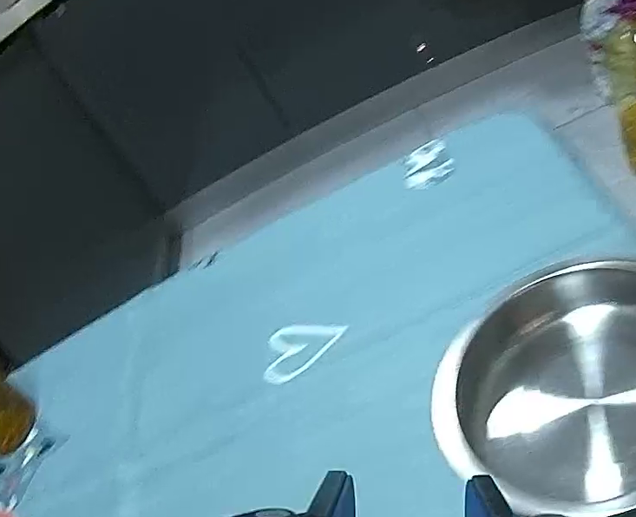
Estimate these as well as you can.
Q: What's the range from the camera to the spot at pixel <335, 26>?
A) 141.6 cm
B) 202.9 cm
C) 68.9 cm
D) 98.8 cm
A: A
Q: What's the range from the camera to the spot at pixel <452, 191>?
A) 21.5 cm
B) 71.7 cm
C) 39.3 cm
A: C
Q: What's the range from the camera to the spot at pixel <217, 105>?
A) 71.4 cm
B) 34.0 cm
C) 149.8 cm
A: C
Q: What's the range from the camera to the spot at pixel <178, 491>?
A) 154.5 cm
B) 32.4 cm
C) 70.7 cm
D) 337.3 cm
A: B
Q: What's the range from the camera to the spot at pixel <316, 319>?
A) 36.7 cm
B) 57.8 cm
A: A
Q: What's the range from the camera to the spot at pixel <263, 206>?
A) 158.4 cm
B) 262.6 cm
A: A
